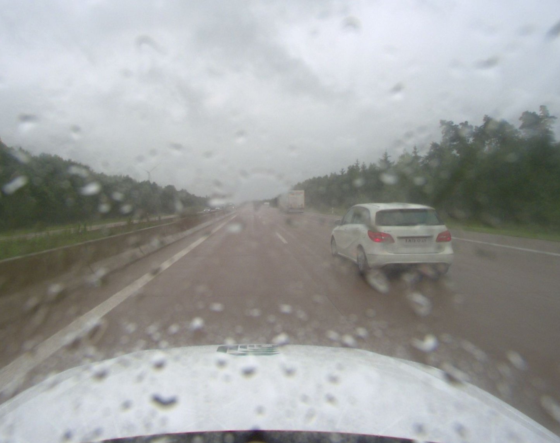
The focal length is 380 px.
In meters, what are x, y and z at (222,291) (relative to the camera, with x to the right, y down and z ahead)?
(-1.05, 1.21, 6.62)

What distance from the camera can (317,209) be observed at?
6024 cm

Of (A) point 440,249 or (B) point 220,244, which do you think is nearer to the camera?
(A) point 440,249

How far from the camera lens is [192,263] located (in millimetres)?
9650

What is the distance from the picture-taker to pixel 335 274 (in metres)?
8.09

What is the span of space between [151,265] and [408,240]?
6088 mm

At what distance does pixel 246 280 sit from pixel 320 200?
53.2 m

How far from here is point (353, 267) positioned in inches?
340

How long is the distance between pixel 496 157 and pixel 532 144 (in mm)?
3317

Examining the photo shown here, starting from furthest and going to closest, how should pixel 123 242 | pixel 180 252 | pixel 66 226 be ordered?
pixel 180 252
pixel 66 226
pixel 123 242

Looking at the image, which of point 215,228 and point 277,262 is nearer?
point 277,262

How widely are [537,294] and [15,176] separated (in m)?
59.4

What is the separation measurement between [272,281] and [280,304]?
5.57ft

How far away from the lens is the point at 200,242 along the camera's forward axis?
15.2 m

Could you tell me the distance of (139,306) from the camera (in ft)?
18.2

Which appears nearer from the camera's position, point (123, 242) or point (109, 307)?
point (109, 307)

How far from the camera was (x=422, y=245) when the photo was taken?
21.2 feet

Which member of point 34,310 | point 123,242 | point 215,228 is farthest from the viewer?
point 215,228

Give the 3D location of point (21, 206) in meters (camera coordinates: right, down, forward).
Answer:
(-35.98, -2.03, 48.50)

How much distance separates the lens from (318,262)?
32.0 ft

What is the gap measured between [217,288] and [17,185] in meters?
55.6

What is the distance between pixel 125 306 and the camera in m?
5.59

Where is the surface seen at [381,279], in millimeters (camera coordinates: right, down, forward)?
(1650, 939, 6565)
